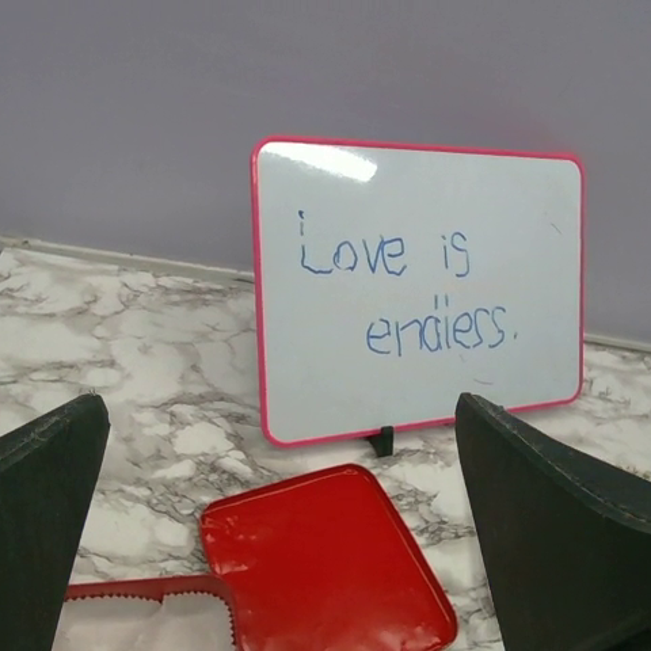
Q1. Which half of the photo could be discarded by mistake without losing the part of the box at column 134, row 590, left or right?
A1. Right

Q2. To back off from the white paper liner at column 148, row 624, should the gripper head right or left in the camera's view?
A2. Right

